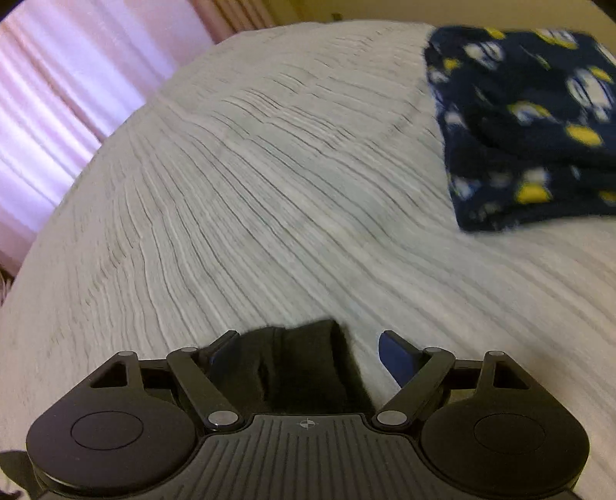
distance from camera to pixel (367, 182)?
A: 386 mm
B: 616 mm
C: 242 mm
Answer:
C
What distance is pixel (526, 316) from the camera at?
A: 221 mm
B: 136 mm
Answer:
B
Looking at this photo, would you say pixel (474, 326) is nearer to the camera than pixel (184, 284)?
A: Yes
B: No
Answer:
A
